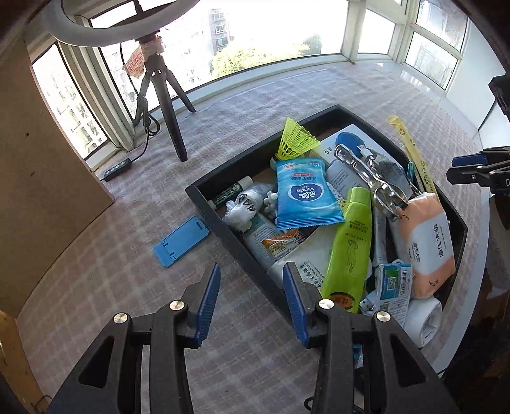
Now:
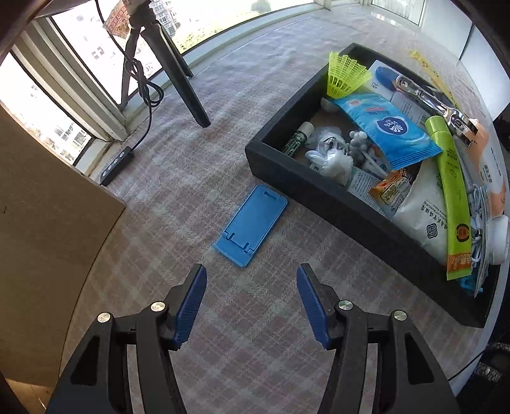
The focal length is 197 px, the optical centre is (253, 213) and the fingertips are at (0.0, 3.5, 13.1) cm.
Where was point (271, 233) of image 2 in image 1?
[190, 251]
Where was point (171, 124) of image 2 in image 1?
[162, 151]
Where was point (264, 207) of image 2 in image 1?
[192, 232]
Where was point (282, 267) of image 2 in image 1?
[189, 276]
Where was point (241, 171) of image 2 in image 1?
[189, 203]
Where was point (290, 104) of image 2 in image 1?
[230, 162]
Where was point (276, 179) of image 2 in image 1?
[201, 215]
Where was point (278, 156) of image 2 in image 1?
[201, 200]
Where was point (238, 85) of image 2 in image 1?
[221, 131]
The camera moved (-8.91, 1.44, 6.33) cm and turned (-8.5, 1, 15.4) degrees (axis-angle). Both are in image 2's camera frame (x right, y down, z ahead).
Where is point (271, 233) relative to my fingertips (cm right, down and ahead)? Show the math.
Same point in image 1: (190, 251)
Lens distortion: small
With the camera's turn undone = (190, 251) rotated by (8.5, -1, -15.4) degrees = (196, 237)
Shift in x = 196 - 271 = -75 px
Pixels from centre = 196 - 253 = -57 px
Depth = (focal length * move right - pixels from centre * move ahead) / shift = (197 * (-8.91) - (-57) * 6.33) / (-75) = (-1755.27 - (-360.81)) / (-75) = -1394.46 / (-75) = 18.6 cm
Right of the camera = (x - centre x) * depth / focal length = (271 - 253) * 18.6 / 197 = 1.7 cm
Down from the camera = (y - centre y) * depth / focal length = (233 - 213) * 18.6 / 197 = 1.9 cm
From the fingertips = (right, down, depth) - fingertips = (1.7, 1.9, 18.6) - (0.0, 3.5, 13.1) = (1.7, -1.6, 5.5) cm
If I closed now, would that point be between the fingertips? no
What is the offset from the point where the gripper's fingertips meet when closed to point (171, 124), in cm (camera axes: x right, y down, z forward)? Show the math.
Same point in image 1: (162, 151)
Lens distortion: too large to triangulate
Depth by eye ~ 24.5 cm
Right of the camera ~ -11.8 cm
Down from the camera ~ -13.0 cm
From the fingertips = (right, down, depth) - fingertips = (-11.8, -13.0, 24.5) - (0.0, 3.5, 13.1) = (-11.8, -16.5, 11.4) cm
If I closed now, would that point be between the fingertips? no
